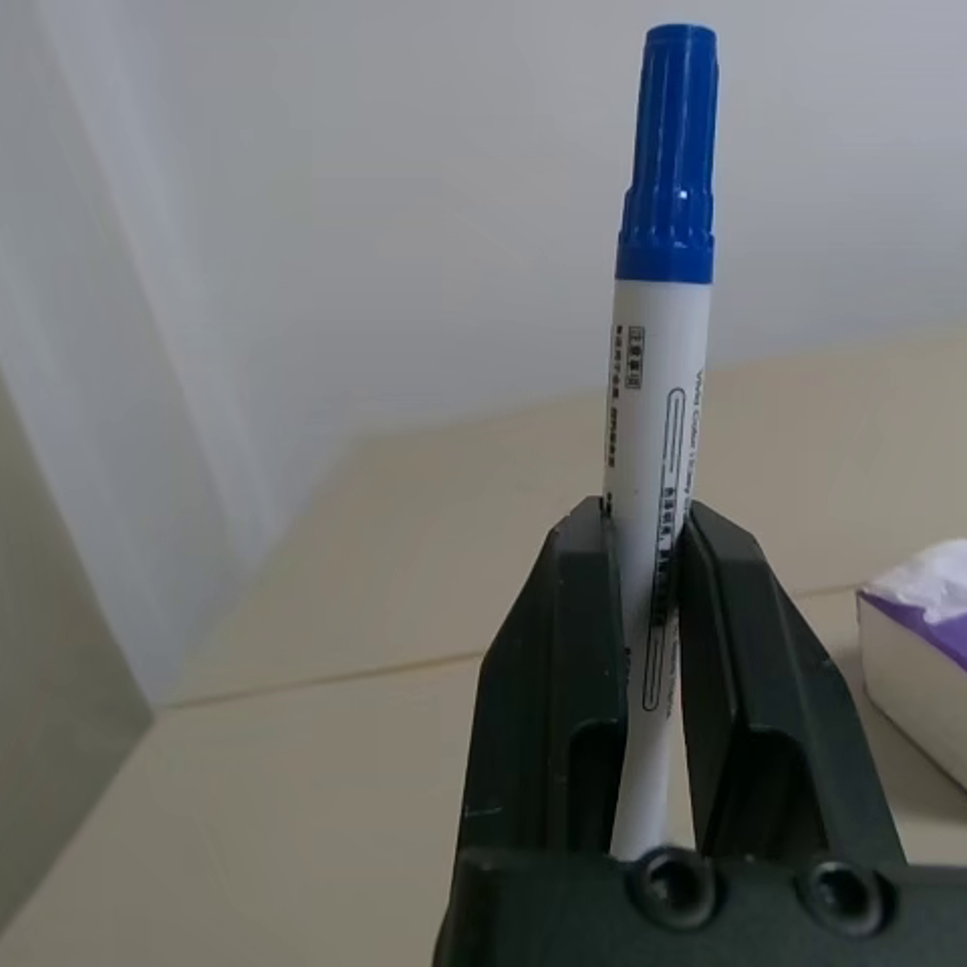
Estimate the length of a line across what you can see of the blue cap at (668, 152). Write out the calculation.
Physical size: about 1.0 cm
Opposite edges: (636, 152), (713, 154)
Size in pixels = sqrt((713 - 636)^2 + (154 - 152)^2) = 77 px
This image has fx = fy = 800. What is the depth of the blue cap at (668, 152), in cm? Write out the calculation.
Distance = focal length * physical size / size in pixels = 800 * 1.0 / 77 = 10.4 cm
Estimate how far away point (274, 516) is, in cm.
104.0
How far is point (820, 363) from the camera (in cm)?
83.1
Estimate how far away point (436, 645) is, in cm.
47.5
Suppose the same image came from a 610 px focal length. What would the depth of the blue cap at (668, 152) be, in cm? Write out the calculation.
Distance = focal length * physical size / size in pixels = 610 * 1.0 / 77 = 7.9 cm
